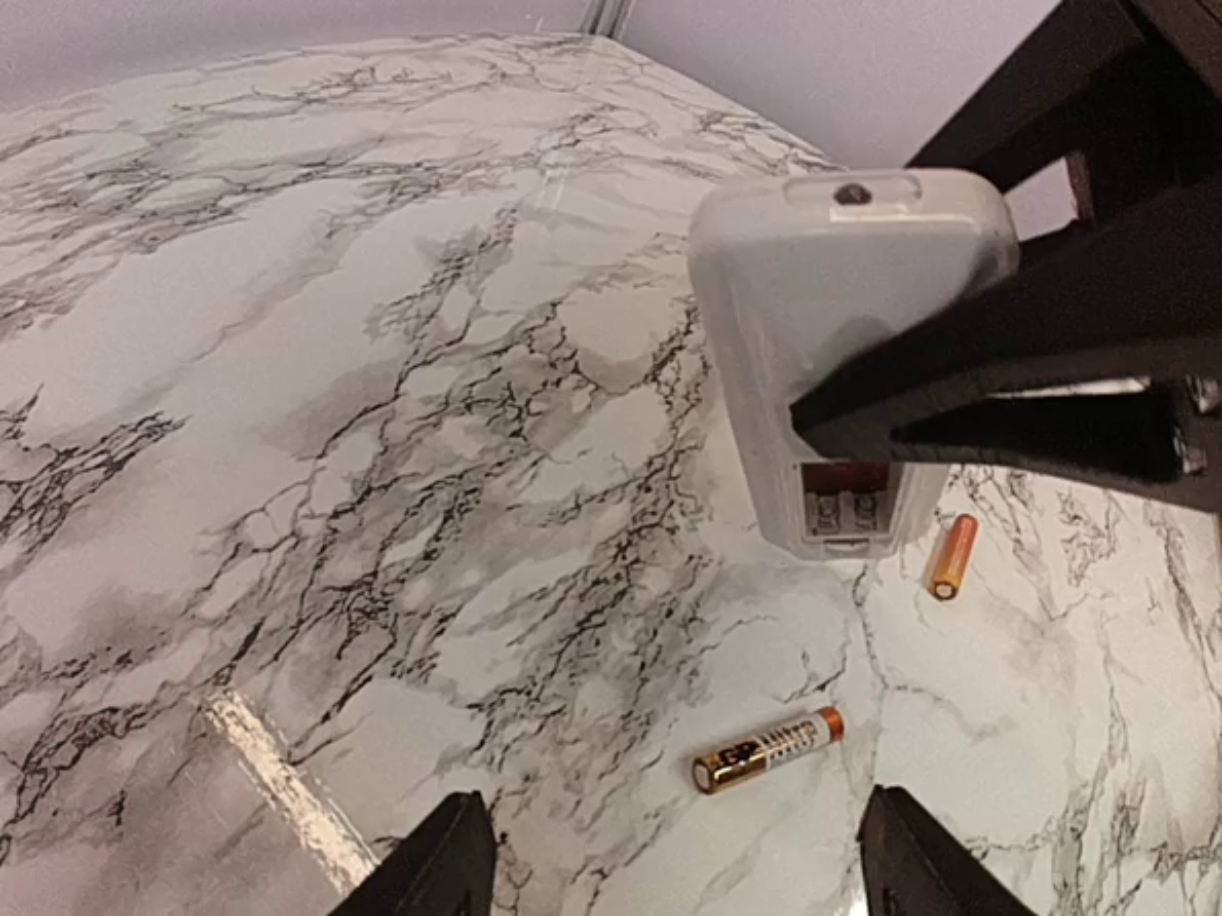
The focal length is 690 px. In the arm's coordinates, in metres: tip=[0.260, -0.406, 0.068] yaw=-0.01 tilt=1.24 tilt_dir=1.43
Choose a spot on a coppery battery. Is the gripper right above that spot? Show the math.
Coppery battery: pixel (802, 736)
Going straight down, the gripper lands at: (584, 892)
Offset right in the image ~ 0.055 m
Offset up in the image ~ 0.044 m
Image right, in the arm's axes = (cos(yaw), sin(yaw)) = (cos(-0.01), sin(-0.01)) = (1.000, -0.010)
Image up, in the arm's axes = (-sin(yaw), cos(yaw)) = (0.010, 1.000)
Move = offset right * image right + offset up * image up = 0.055 * (1.000, -0.010) + 0.044 * (0.010, 1.000) = (0.055, 0.043) m
Target = tip + move = (0.260, -0.406) + (0.055, 0.043) = (0.315, -0.363) m
Length of the move = sqrt(0.055**2 + 0.043**2) = 0.070 m
Lined up (within 0.02 m)? 0.070 >= 0.02, so no
